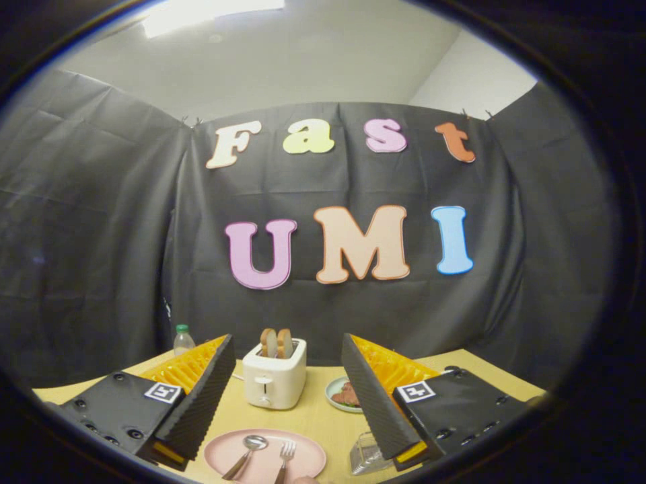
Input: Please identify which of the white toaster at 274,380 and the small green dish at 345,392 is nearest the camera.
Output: the white toaster
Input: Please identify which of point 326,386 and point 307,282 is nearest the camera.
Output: point 326,386
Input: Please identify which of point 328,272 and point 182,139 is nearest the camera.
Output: point 328,272
